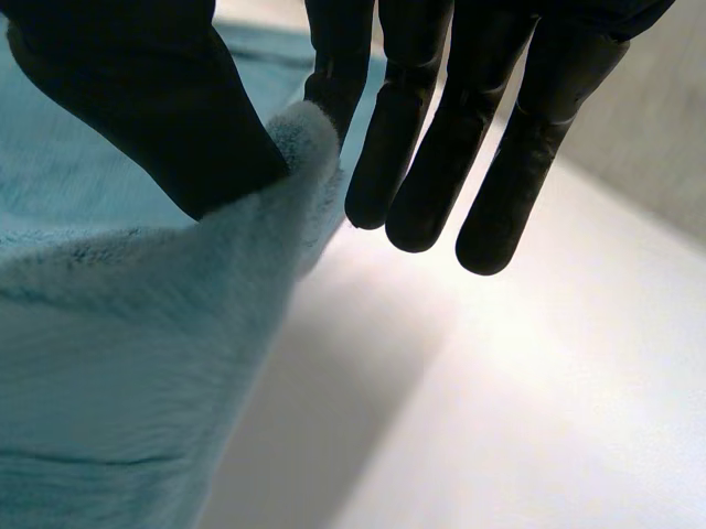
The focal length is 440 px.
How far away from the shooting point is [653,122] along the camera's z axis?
2.017ft

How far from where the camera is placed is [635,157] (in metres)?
0.64

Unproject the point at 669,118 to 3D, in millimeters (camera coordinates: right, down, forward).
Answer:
(449, -200, 604)

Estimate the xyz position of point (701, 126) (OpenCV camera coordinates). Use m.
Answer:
(0.482, -0.185, 0.589)

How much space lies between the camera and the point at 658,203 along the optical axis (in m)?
0.65

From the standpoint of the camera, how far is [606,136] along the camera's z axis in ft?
2.14

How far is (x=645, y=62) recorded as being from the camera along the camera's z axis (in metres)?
0.59

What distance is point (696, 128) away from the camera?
0.59 m

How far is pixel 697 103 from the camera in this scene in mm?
581

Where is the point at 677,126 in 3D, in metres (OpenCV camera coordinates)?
(0.460, -0.189, 0.602)

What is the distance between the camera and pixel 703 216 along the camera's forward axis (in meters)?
0.63

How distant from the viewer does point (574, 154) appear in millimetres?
683
